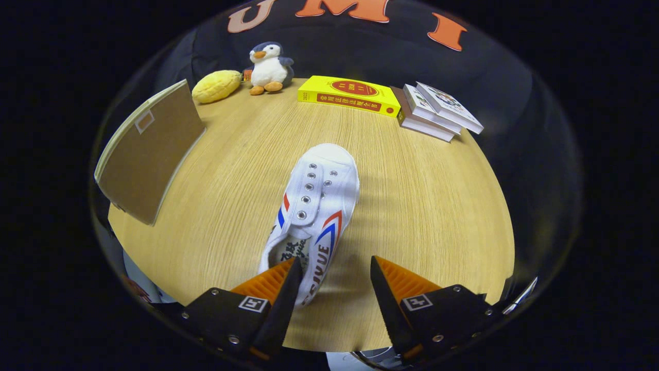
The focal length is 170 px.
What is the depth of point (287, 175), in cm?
24.2
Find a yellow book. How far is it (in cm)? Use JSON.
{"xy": [350, 95], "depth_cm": 34.4}
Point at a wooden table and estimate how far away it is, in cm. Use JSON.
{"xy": [437, 206], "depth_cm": 24.5}
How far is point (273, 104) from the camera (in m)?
0.357
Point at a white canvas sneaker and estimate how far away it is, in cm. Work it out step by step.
Location: (314, 206)
Endpoints: (278, 212), (341, 236)
Size in pixels = sqrt((341 - 278)^2 + (236 - 212)^2) = 67 px
True size ≈ 6.9 cm
Depth = focal length * true size / size in pixels = 170 * 6.9 / 67 = 17.5 cm
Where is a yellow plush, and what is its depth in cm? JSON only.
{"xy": [216, 86], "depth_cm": 30.2}
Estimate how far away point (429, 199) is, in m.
0.250
